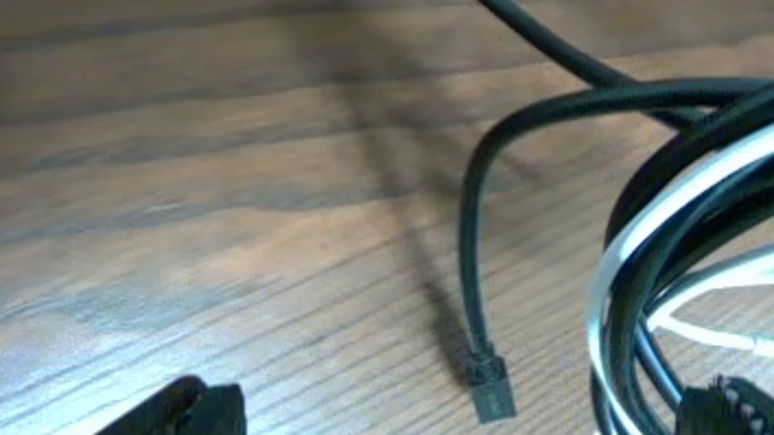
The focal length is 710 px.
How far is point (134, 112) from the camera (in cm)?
14.9
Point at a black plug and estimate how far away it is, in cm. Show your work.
Location: (486, 372)
Endpoints: (480, 352), (499, 417)
Apparent span = sqrt((499 - 480)^2 + (417 - 352)^2) = 68 px
Real span ≈ 1.9 cm
Distance = focal length * real span / apparent span = 710 * 1.9 / 68 = 19.8 cm
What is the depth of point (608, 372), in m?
0.12
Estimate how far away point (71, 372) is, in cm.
14.2
